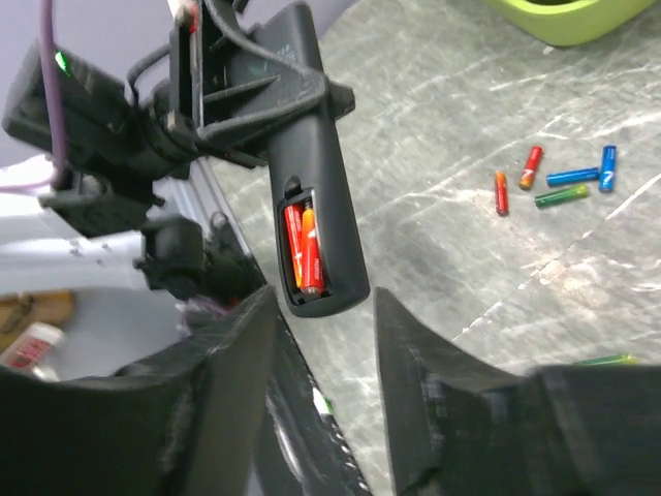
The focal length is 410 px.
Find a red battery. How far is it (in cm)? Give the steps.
Location: (294, 211)
Opposite edges: (293, 205), (293, 271)
Size in pixels = 271 − 205 = 66 px
Real size ≈ 3.4 cm
Distance from the camera = focal length × real size / size in pixels = 410 × 3.4 / 66 = 21.1 cm
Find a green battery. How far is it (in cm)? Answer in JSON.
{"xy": [572, 193], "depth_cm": 37.4}
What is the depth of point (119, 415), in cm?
4.7
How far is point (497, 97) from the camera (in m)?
0.45
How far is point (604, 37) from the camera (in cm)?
41.0
